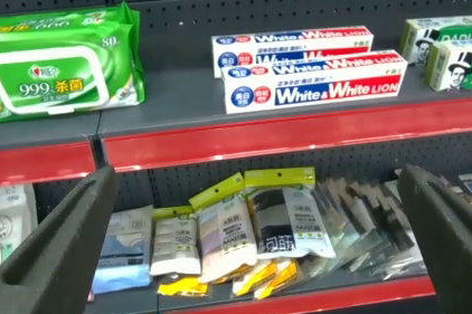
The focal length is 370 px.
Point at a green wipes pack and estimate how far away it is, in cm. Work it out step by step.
Pixel: (38, 63)
Opposite edges: (31, 13), (39, 115)
Span in pixels = √((39 − 31)² + (115 − 13)²) = 102 px
Actual span ≈ 11.3 cm
Distance = focal length × actual span ÷ span in pixels = 370 × 11.3 ÷ 102 = 41.0 cm
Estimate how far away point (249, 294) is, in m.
0.71
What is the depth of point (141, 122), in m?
0.42
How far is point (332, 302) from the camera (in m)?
0.70
